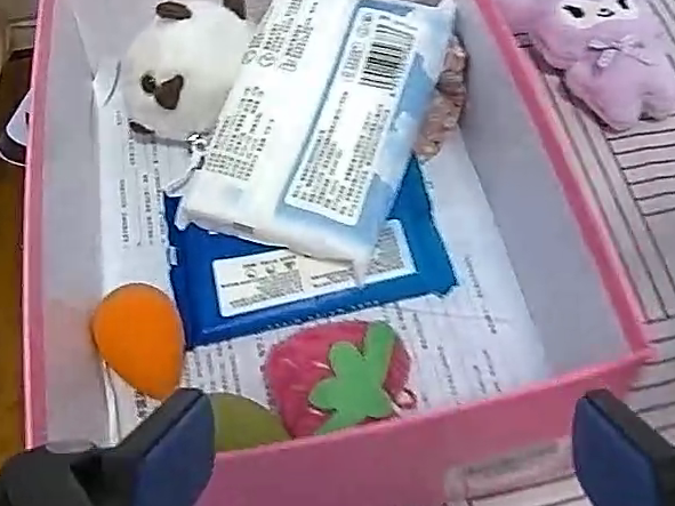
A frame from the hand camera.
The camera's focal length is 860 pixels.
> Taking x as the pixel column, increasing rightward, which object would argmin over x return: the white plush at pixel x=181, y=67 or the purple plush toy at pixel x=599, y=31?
the white plush
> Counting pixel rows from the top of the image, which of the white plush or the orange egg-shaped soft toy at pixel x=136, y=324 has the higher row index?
the orange egg-shaped soft toy
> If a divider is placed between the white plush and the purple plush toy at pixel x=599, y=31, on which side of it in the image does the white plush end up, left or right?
left
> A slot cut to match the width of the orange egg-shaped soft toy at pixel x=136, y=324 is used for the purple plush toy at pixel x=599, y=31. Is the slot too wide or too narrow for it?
too narrow
